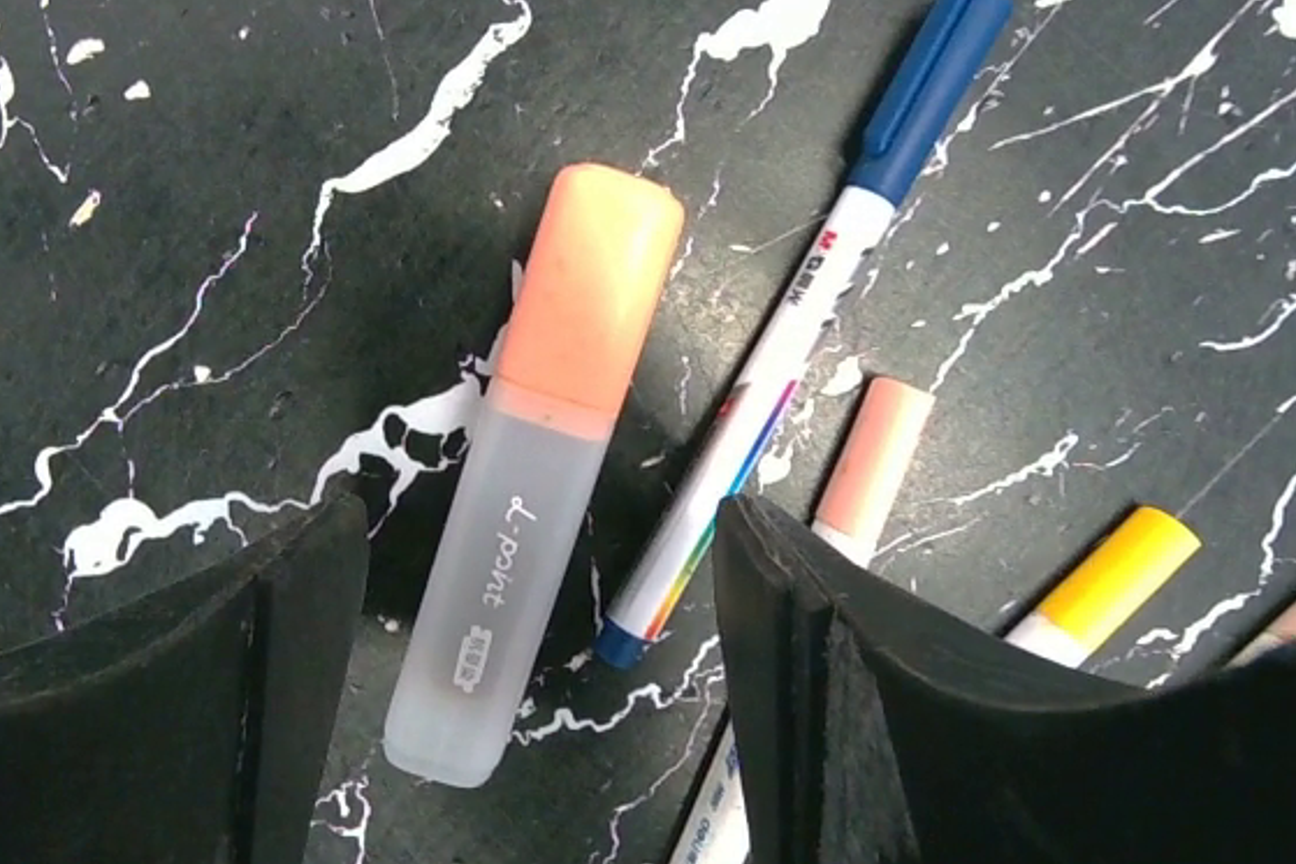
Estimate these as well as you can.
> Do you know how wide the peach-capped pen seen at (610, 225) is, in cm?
Roughly 2.2 cm.
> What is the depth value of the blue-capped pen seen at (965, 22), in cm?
The blue-capped pen seen at (965, 22) sits about 15.7 cm away.
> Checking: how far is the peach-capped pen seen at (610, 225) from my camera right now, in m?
Looks like 0.154 m.
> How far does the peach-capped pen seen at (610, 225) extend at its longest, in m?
That's around 0.116 m.
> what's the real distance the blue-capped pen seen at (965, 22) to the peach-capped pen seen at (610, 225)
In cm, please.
approx 7.2 cm
